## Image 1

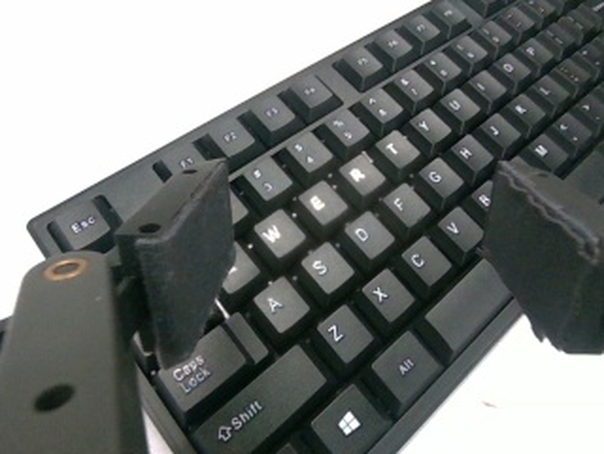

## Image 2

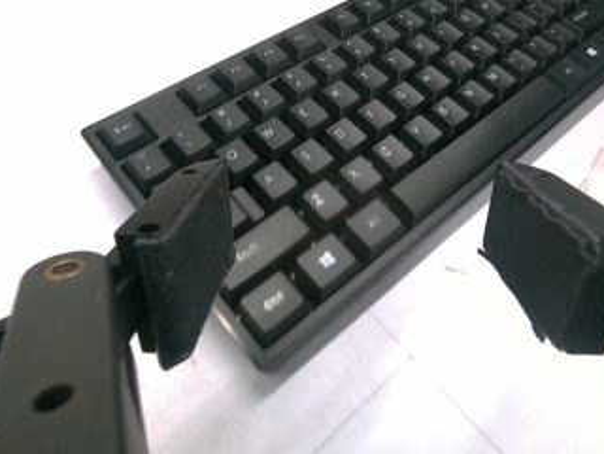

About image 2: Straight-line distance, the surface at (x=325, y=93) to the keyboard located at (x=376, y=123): 28 mm.
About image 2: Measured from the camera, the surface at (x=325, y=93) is 184 mm away.
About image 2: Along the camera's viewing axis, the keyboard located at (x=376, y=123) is 175 mm out.
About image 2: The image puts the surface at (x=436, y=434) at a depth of 133 mm.
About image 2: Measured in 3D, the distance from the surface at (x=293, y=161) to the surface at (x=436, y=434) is 112 mm.
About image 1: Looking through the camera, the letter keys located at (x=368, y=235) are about 138 mm away.
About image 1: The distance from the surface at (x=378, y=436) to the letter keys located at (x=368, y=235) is 61 mm.
